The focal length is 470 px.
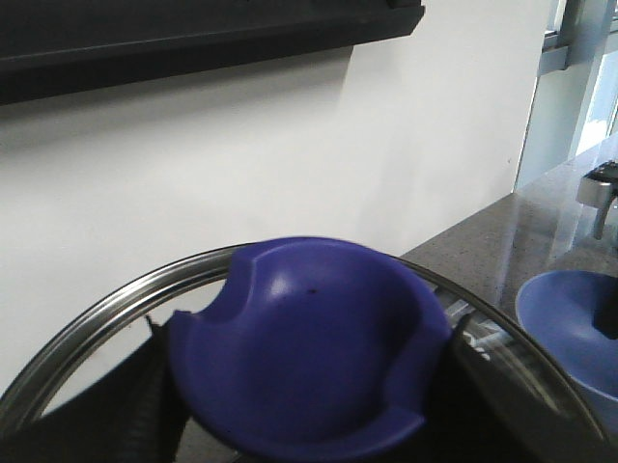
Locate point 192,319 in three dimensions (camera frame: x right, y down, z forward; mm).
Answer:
(-24, 22, 98)

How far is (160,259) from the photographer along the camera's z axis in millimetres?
396

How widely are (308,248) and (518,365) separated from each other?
11.1 centimetres

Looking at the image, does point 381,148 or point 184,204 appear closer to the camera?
point 184,204

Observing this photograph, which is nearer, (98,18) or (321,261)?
(321,261)

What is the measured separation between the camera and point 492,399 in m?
0.075

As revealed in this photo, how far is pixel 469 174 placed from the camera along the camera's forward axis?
2.268ft

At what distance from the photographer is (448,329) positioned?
99 millimetres

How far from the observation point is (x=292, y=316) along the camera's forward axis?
0.110 m

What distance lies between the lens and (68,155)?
1.042 feet

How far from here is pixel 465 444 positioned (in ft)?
0.266

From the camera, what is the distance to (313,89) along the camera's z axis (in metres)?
0.437

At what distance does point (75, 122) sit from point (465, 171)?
0.524 meters

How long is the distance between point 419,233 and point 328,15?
394 millimetres

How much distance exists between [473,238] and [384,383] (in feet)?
2.037

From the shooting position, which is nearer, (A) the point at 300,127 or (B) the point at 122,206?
(B) the point at 122,206

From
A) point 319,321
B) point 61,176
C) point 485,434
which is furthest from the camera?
point 61,176

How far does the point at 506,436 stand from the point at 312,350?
45 mm

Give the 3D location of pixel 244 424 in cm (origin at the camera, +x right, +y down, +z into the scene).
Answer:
(-1.2, 3.9, 8.8)

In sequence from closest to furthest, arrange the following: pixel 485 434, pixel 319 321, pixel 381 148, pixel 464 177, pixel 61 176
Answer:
pixel 485 434 < pixel 319 321 < pixel 61 176 < pixel 381 148 < pixel 464 177

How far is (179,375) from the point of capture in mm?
87

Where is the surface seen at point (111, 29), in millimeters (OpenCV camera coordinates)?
(-102, -94, 247)
